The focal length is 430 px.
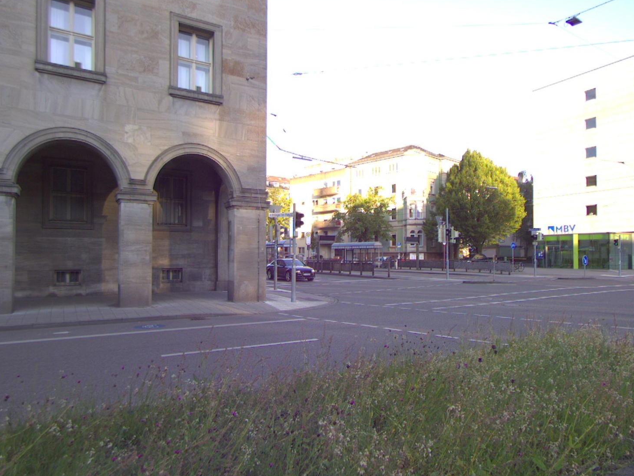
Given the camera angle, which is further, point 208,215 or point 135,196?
point 208,215

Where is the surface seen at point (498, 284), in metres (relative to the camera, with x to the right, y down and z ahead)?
(8.92, 2.22, 21.19)

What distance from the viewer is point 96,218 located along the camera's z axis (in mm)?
15555

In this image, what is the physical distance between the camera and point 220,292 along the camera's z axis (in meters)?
16.4

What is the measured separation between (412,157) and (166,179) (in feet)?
172

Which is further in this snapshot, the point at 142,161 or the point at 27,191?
the point at 27,191

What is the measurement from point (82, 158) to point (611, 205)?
54.0 m

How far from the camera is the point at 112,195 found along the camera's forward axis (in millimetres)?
13207

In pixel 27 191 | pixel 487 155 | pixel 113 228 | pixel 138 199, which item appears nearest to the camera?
pixel 138 199

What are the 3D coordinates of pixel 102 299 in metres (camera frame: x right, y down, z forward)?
(-6.82, 1.88, 13.51)

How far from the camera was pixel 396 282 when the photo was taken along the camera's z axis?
23.9 meters

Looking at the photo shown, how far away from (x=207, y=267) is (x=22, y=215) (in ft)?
21.7

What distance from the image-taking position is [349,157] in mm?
74606

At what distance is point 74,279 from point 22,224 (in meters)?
2.45

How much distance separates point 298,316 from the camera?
1155 cm

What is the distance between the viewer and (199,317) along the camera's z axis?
1142 centimetres

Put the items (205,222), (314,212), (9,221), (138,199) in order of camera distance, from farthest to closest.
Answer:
(314,212) → (205,222) → (138,199) → (9,221)

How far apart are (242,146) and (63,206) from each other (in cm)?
681

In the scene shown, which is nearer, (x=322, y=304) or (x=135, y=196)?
(x=135, y=196)

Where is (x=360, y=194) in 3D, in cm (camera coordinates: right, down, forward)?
(629, -607, 6248)

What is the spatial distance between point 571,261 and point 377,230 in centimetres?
2520

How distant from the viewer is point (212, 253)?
701 inches

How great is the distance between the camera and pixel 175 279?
668 inches
